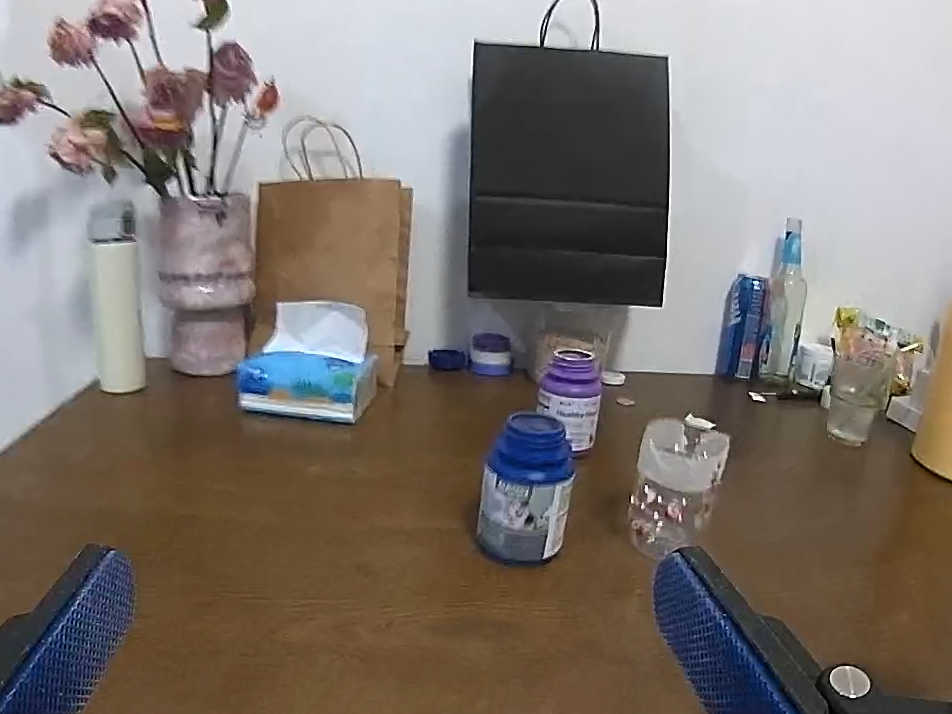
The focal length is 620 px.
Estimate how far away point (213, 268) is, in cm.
74.2
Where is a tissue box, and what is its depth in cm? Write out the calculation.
Position in the image: (309, 386)
Endpoints: (306, 417), (307, 353)
Span in pixels = √((307 - 306)² + (417 - 353)²) = 64 px
Physical span ≈ 6.9 cm
Distance from the camera = focal length × physical span / span in pixels = 620 × 6.9 / 64 = 66.8 cm
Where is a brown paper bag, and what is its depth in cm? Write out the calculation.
Position in the image: (337, 241)
Endpoints: (256, 267), (407, 275)
Span in pixels = √((407 - 256)² + (275 - 267)²) = 151 px
Physical span ≈ 20.4 cm
Distance from the camera = focal length × physical span / span in pixels = 620 × 20.4 / 151 = 83.8 cm
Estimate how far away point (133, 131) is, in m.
0.672
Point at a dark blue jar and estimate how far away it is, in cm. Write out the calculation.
Position in the image: (526, 490)
Endpoints: (517, 563), (536, 412)
Span in pixels = √((536 - 517)² + (563 - 412)²) = 152 px
Physical span ≈ 10.5 cm
Distance from the camera = focal length × physical span / span in pixels = 620 × 10.5 / 152 = 42.8 cm
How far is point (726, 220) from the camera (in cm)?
81.9
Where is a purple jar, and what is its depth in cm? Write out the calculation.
Position in the image: (571, 386)
Endpoints: (538, 398), (599, 405)
Span in pixels = √((599 - 538)² + (405 - 398)²) = 61 px
Physical span ≈ 6.0 cm
Distance from the camera = focal length × physical span / span in pixels = 620 × 6.0 / 61 = 61.0 cm
